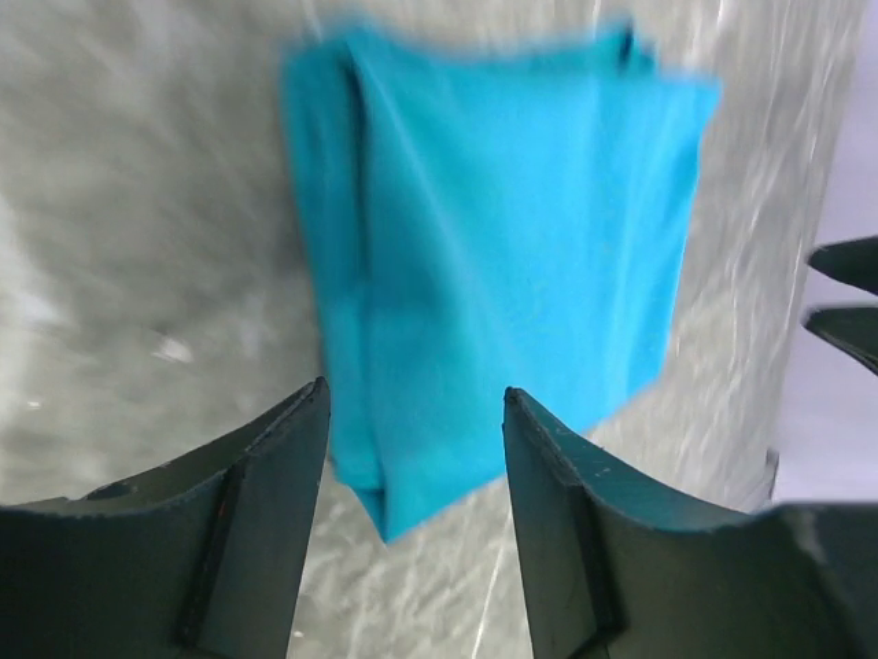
- Is the cloth near (495, 202) sitting left or right of the fingertips?
= right
- Determine if the end effector, advanced 20cm along its pointing direction, would still be short of the cloth near (495, 202).
= no
